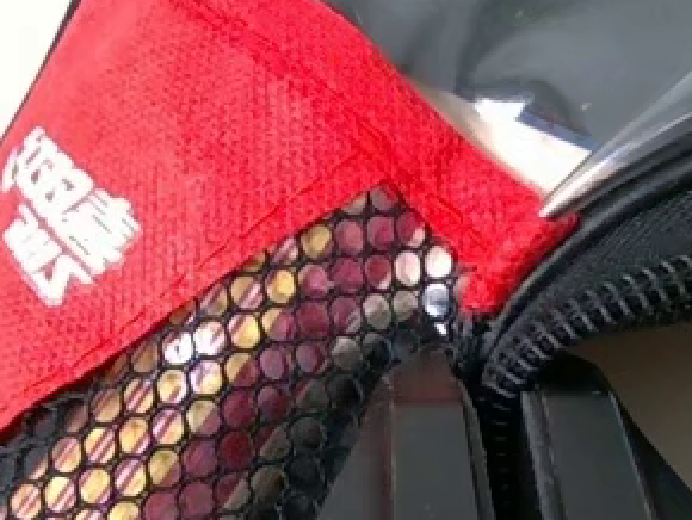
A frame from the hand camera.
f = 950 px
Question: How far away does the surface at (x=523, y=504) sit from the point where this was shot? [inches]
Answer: 2.9 in from the camera.

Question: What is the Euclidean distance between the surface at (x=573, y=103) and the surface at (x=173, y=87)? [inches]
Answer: Straight line: 2.0 in.

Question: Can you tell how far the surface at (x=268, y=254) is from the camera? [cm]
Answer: About 10.4 cm.

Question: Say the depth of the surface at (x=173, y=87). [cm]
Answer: Close to 11.9 cm.

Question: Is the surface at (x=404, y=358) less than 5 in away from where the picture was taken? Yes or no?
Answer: Yes.

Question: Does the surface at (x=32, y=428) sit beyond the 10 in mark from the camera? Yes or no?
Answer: No.

